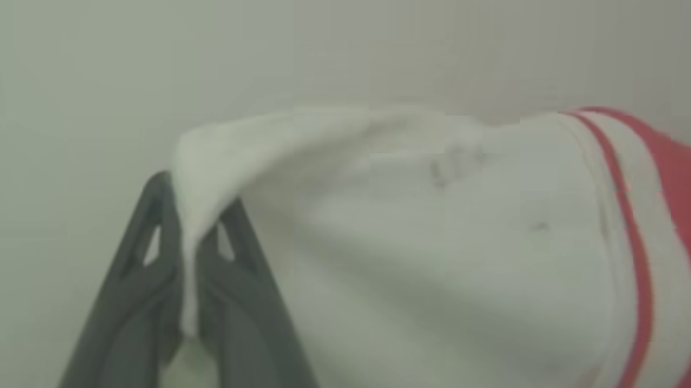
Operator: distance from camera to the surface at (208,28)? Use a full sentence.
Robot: The estimated depth of the surface at (208,28) from the camera is 21.8 cm.
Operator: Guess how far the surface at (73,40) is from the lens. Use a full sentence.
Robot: The surface at (73,40) lies at roughly 20.3 cm from the camera.
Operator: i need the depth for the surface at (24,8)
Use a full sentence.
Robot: The camera depth at the surface at (24,8) is 19.5 cm.
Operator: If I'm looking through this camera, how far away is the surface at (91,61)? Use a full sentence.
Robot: The surface at (91,61) is at a depth of 20.7 cm.
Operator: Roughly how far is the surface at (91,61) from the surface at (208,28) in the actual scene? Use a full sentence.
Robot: Measured point to point, the surface at (91,61) and the surface at (208,28) are 4.8 cm apart.
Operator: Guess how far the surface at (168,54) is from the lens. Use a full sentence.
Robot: The camera depth at the surface at (168,54) is 21.5 cm.
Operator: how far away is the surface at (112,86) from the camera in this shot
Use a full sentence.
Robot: The range from the camera to the surface at (112,86) is 21.1 cm.
